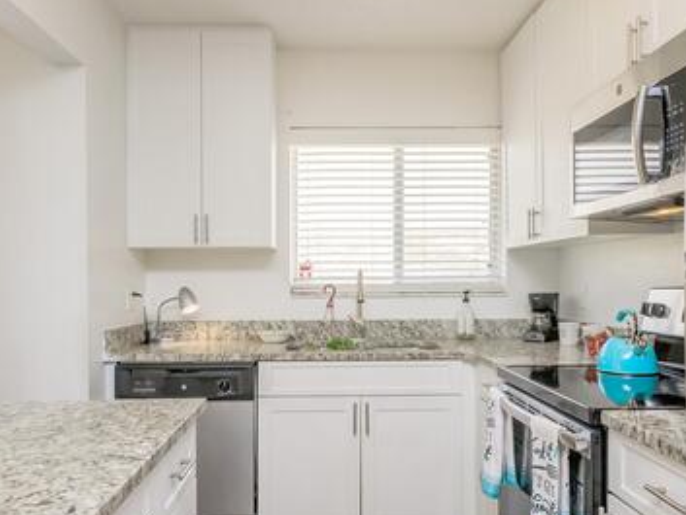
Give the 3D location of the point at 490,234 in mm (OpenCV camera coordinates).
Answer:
(842, -128, 3345)

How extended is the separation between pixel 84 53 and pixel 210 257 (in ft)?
3.88

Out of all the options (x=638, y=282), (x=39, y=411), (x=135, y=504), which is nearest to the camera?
(x=135, y=504)

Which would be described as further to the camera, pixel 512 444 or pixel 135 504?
pixel 512 444

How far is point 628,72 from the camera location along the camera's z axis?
1.61 metres

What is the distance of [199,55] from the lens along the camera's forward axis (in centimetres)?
305

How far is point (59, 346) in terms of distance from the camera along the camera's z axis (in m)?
2.47

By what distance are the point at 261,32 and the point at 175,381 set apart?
1750mm

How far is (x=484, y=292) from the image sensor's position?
329cm

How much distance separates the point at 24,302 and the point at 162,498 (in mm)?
1627

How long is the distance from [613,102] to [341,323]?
6.28ft

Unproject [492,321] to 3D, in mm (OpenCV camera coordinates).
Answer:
(835, 359, 3247)

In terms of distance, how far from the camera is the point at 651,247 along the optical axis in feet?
7.59

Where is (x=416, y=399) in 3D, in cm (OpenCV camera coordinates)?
(34, 65, 267)

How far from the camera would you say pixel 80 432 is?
4.03ft

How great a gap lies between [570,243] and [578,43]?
1103mm

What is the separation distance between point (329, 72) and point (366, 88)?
0.72ft

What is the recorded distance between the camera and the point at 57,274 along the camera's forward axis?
2.49 metres

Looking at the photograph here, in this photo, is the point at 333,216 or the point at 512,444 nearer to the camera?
the point at 512,444

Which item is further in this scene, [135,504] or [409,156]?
[409,156]

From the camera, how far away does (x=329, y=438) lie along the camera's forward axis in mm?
2653

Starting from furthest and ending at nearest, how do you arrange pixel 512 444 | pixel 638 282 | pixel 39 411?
pixel 638 282
pixel 512 444
pixel 39 411

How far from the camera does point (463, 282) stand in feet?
10.9
